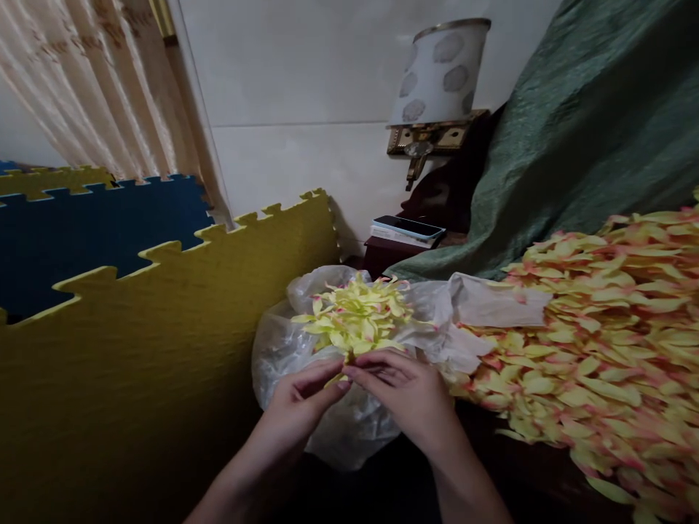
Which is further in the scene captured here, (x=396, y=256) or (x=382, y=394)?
(x=396, y=256)

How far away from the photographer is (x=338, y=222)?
2.478ft

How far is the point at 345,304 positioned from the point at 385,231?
1.005 feet

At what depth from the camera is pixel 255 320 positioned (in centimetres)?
40.4

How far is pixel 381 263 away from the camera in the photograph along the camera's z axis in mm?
644

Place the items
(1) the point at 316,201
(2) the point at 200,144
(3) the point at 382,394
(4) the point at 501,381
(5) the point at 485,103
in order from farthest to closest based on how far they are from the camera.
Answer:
(2) the point at 200,144 > (1) the point at 316,201 > (5) the point at 485,103 > (4) the point at 501,381 > (3) the point at 382,394

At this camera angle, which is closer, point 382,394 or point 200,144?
point 382,394

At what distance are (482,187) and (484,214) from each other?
2.41 inches

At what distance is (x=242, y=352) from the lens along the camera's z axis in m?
0.379

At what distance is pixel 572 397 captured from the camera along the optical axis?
0.350 m

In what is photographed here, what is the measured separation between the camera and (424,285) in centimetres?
50.3

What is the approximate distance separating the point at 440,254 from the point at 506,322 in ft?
0.658

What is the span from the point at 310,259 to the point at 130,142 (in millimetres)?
944

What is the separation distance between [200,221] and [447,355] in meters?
0.962

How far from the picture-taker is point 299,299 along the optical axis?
16.93 inches

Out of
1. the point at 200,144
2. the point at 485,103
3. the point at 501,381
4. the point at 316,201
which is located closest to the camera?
the point at 501,381

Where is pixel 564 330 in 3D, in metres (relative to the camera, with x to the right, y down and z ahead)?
(0.282, 0.123, 0.368)

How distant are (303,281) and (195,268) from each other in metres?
0.212

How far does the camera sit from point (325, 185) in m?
0.689

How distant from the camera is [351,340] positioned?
14.35 inches

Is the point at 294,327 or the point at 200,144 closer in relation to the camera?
the point at 294,327

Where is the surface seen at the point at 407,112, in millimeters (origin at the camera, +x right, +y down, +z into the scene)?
(83, -301, 374)

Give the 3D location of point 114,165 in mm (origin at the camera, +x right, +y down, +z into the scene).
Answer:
(-1110, -613, 894)
